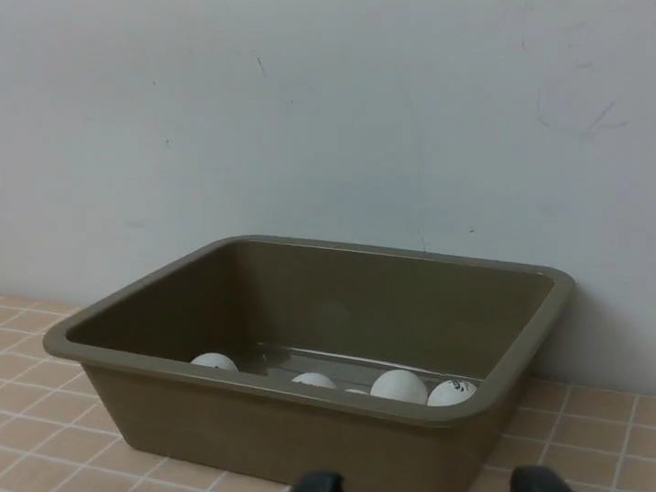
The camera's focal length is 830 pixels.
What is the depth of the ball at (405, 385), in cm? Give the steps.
Physical size ≈ 3.5 cm
Edges: (376, 380), (426, 389)
Apparent size = √((426 − 376)² + (389 − 380)²) = 51 px
Depth = focal length × physical size ÷ apparent size = 830 × 3.5 ÷ 51 = 57.0 cm
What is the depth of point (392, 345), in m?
0.66
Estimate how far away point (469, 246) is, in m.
0.63
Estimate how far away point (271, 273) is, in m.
0.69
